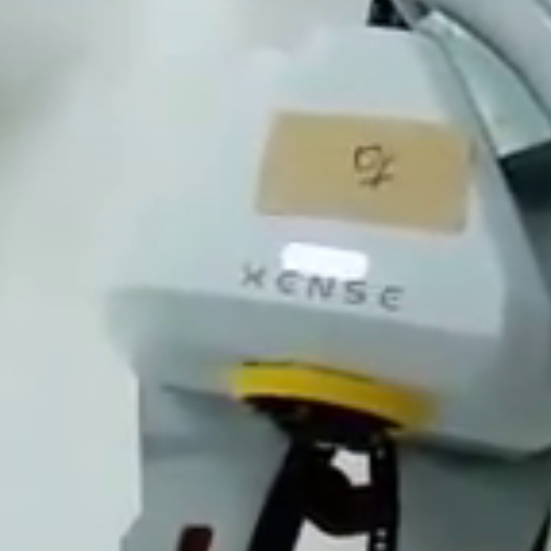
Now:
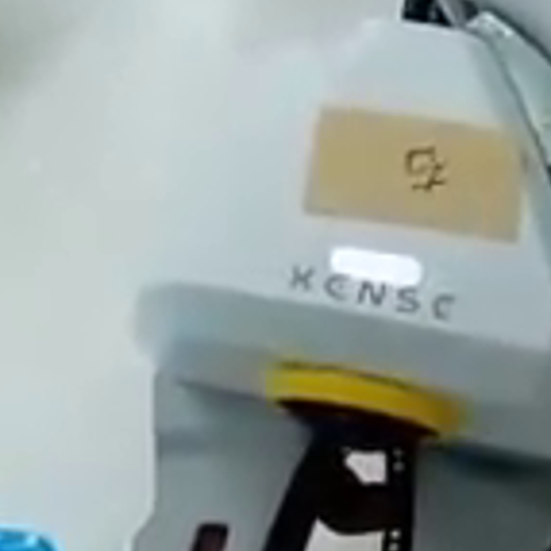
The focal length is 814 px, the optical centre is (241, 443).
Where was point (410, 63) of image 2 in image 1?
moved
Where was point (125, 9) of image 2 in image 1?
[121, 38]
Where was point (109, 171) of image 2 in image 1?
[123, 218]
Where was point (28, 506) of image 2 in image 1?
out of view
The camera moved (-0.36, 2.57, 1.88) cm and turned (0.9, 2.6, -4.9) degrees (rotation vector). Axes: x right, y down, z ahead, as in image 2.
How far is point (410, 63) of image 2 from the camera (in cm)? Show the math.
In image 1: it moved, so can't triangulate
Estimated depth ≈ 9.2 cm
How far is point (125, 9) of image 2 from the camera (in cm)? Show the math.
In image 1: (121, 38)
Lens distortion: too large to triangulate
Estimated depth ≈ 74.1 cm
